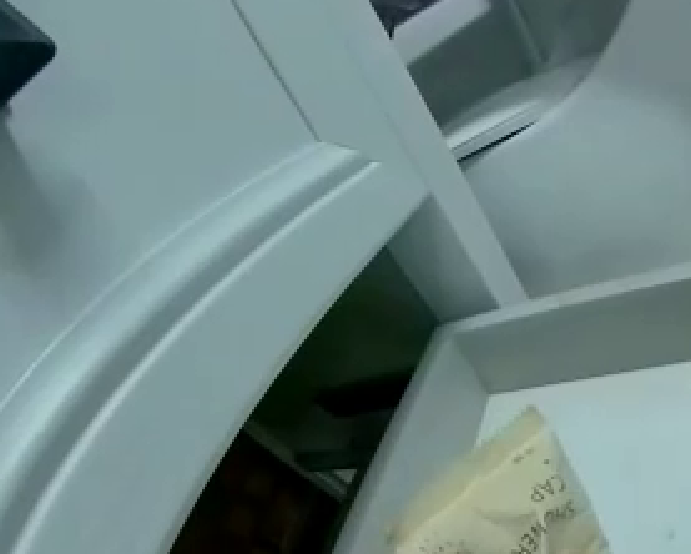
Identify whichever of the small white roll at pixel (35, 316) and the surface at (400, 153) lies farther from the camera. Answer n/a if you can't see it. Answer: n/a
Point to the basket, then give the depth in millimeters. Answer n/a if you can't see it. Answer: n/a
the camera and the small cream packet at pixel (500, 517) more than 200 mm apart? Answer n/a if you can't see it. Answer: no
